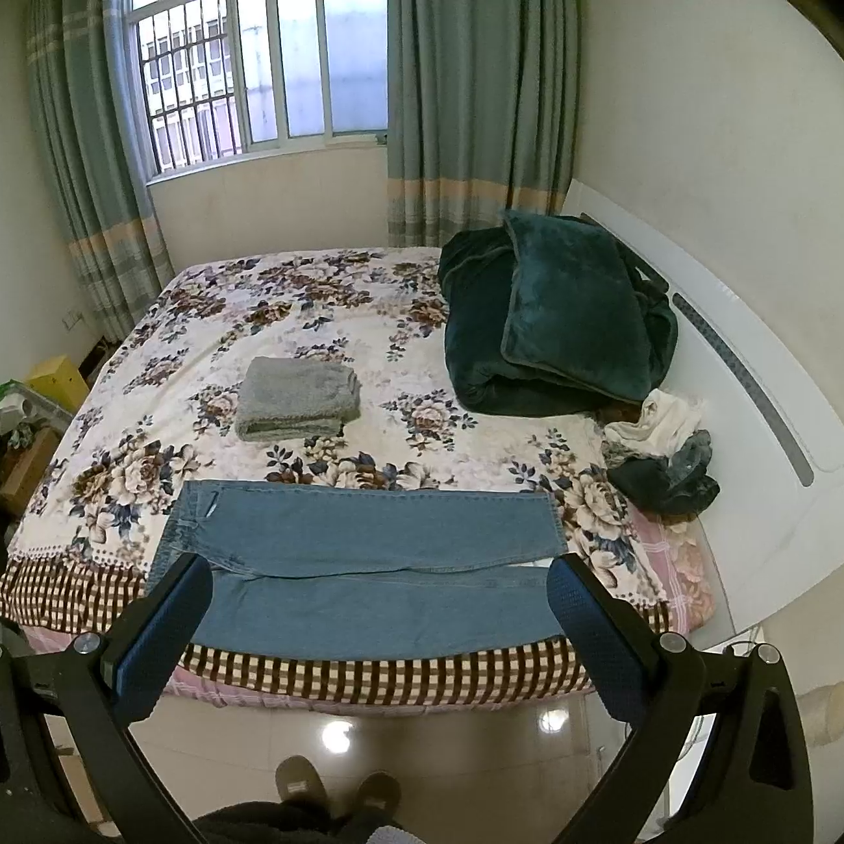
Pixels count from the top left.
Operator: With the gripper fingers opening to 200 mm, is the grey fuzzy cloth near [286, 400] narrow enough to fit between them? (Y/N)
Robot: N
Operator: Within the camera frame, is the jeans near [319, 572] situated up or down from the grey fuzzy cloth near [286, 400]?
Robot: down
Operator: Which horizontal direction should the grey fuzzy cloth near [286, 400] be moved so that it is in the centre of the image, not off to one side?
Robot: right
